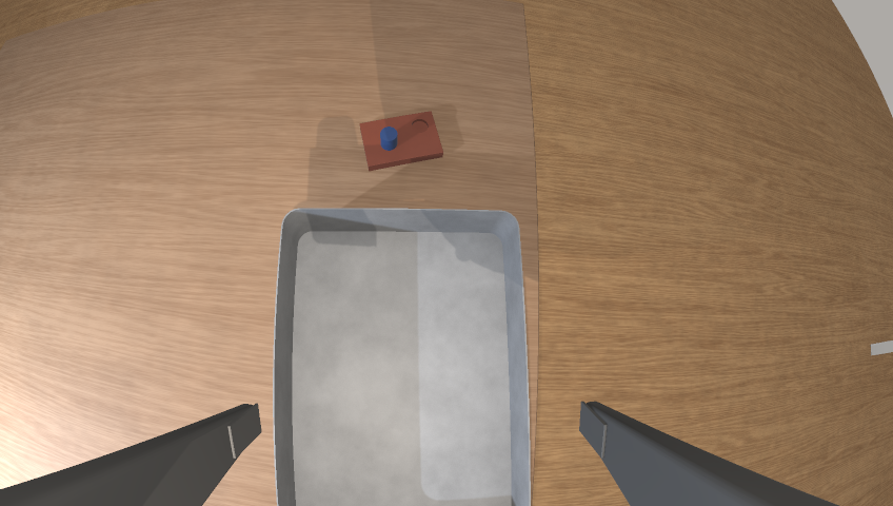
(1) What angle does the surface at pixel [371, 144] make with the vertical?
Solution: ~89 degrees
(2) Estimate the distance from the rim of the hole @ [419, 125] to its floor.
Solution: ~0.006 metres
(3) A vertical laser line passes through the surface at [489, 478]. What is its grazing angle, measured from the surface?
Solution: ~90 degrees
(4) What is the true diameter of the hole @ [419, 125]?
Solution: ~0.024 metres
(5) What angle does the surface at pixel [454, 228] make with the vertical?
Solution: ~2 degrees
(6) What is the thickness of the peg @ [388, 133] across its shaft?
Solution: ~0.024 metres
